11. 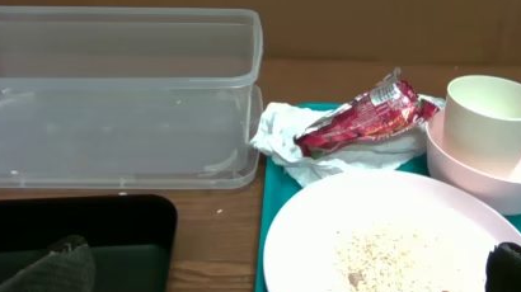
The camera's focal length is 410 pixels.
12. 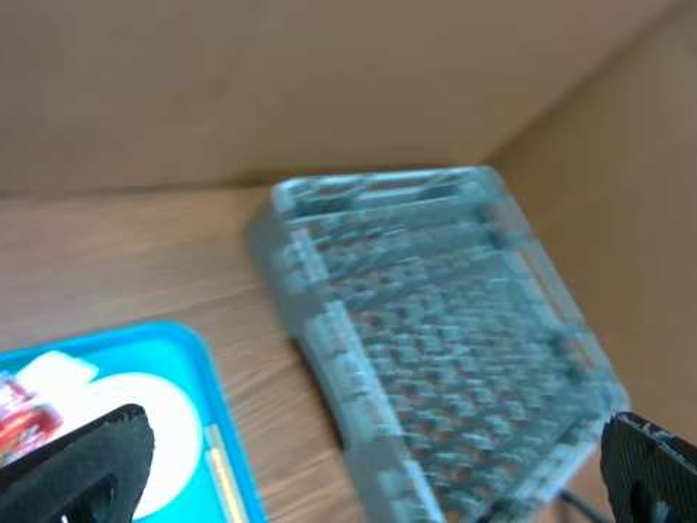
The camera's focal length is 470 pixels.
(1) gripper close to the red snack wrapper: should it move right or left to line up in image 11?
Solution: Right.
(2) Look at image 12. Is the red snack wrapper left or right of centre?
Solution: Left.
